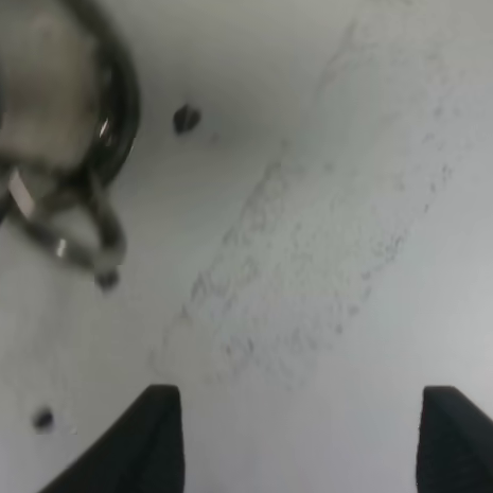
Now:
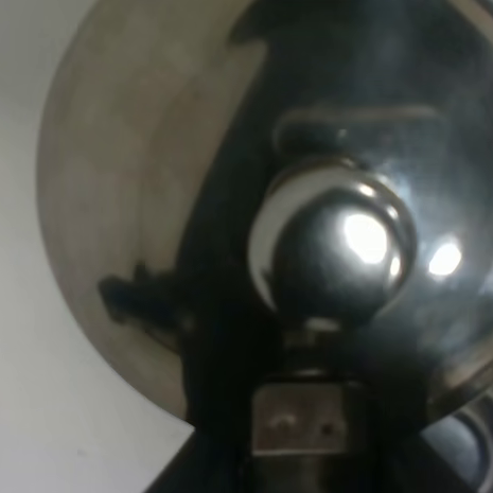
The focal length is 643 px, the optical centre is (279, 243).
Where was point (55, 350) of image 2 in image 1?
out of view
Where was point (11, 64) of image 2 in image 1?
out of view
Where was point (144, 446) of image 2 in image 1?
out of view
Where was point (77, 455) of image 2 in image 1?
out of view
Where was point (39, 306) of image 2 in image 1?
out of view
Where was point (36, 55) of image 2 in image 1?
out of view
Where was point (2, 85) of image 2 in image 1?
out of view
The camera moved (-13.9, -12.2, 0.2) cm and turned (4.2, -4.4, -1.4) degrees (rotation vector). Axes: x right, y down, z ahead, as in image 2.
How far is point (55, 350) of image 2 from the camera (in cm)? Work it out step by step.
Match in image 1: out of view, so can't triangulate
Depth by eye: about 28.2 cm
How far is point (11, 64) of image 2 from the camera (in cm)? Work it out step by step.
Match in image 1: out of view, so can't triangulate
Depth by eye: about 27.3 cm
